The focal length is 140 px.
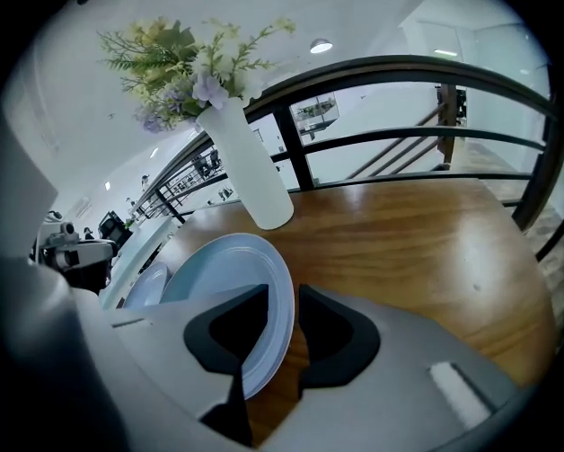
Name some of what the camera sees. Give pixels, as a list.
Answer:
- large blue plate [233,273]

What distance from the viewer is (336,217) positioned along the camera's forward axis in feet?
0.79

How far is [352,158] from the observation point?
167.2cm

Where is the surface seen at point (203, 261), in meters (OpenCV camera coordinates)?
(-0.137, 0.062, 0.215)

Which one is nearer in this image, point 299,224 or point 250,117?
point 299,224

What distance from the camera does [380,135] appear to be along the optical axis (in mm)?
329

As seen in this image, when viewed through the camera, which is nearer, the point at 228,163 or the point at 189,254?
the point at 228,163

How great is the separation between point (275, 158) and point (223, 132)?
365 millimetres

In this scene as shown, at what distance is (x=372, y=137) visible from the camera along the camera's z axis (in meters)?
0.34

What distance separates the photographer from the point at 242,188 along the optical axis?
9.31 inches

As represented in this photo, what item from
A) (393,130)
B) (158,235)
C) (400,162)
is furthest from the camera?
(400,162)

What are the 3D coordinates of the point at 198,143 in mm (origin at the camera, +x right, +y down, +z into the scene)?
(-392, -382, 510)

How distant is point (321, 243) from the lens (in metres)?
0.21

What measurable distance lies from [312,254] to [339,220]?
0.08 metres

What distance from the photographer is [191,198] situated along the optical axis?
12.761 ft

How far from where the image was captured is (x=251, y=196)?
0.24 m

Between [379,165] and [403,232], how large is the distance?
6.502 feet

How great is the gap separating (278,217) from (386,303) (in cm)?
22.0
